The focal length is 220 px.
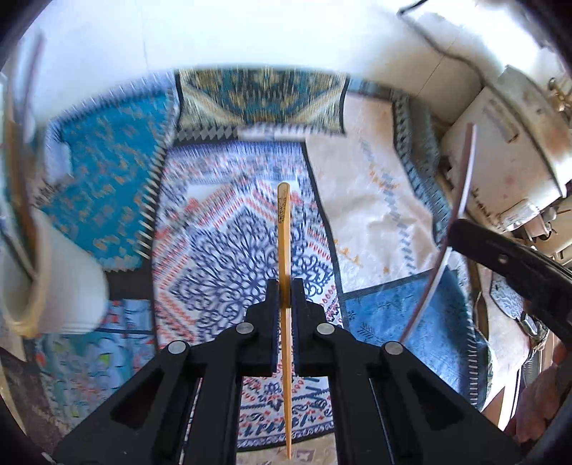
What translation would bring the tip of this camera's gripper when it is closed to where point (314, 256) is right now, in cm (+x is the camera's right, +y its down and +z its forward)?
(2.6, -1.1, 7.3)

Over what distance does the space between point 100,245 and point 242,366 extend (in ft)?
0.651

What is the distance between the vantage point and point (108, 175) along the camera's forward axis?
19.2cm

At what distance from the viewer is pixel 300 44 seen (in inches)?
8.30

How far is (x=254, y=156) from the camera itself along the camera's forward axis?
24.1 centimetres

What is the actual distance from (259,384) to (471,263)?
1.092 ft

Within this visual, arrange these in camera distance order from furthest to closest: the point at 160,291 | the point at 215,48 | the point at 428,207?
the point at 428,207
the point at 215,48
the point at 160,291

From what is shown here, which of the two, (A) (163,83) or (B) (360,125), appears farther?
(B) (360,125)

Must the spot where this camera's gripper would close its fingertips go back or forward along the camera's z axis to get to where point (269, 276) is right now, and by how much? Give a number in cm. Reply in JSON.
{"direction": "forward", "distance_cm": 6.0}

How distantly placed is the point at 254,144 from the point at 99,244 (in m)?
0.209

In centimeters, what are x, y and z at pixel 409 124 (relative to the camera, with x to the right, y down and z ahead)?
(20.5, -17.7, 29.5)

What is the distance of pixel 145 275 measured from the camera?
16.4 centimetres

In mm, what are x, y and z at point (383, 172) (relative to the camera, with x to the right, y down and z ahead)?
(133, -80, 277)

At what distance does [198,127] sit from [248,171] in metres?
0.100

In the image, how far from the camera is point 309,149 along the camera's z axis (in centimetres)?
26.3

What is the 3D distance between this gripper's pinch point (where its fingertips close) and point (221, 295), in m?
0.073

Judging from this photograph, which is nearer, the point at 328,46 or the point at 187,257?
the point at 187,257

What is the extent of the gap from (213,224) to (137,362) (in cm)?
14.9

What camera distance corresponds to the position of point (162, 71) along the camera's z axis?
0.665 feet

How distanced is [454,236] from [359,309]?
0.414ft

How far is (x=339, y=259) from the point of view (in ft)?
0.684

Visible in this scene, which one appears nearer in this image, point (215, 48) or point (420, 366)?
point (420, 366)

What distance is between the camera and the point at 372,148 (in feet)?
0.974

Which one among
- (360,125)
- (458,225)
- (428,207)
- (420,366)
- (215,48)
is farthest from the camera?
(360,125)

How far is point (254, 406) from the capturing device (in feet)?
0.458

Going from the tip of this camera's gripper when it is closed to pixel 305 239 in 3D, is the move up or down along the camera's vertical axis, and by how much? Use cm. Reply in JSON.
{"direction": "up", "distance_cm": 2.6}

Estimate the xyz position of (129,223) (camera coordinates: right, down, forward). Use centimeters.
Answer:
(-15.6, -0.7, 17.9)
